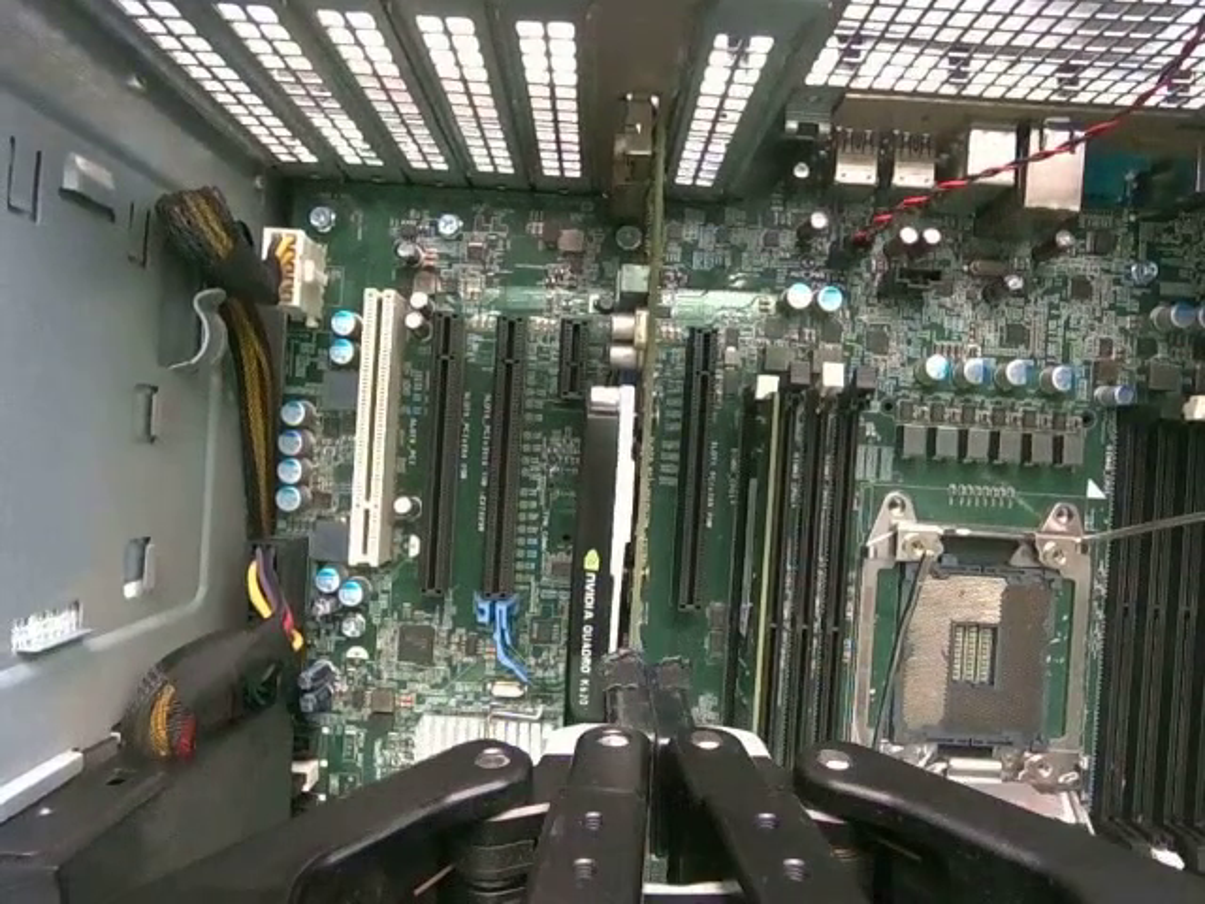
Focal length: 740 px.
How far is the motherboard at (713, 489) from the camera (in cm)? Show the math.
Physical span ≈ 27.2 cm
Edges: (281, 486), (1113, 492)
Span in the image = √((1113 - 281)² + (492 - 486)²) = 832 px
Depth = focal length × physical span / span in the image = 740 × 27.2 / 832 = 24.2 cm
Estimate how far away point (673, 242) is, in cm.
24.3
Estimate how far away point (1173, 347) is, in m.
0.244
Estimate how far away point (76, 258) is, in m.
0.156
